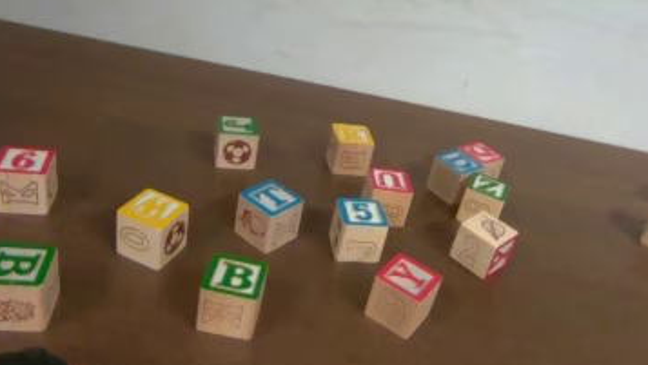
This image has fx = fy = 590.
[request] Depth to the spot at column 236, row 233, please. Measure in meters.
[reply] 0.390 meters
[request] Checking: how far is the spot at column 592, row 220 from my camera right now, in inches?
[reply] 19.3 inches
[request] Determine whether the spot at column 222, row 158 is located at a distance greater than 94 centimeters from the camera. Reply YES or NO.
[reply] NO
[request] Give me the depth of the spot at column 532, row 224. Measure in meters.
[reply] 0.468 meters
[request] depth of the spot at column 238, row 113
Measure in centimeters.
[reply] 53.6 centimeters
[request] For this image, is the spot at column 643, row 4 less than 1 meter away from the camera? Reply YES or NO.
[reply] YES
